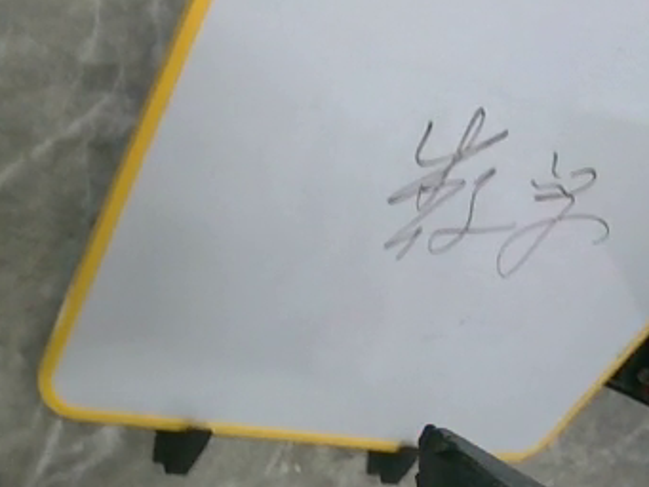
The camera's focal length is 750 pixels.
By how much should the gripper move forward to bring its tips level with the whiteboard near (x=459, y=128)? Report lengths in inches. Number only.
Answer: 7.3
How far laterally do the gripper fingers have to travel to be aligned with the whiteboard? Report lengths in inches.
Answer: 3.8 right
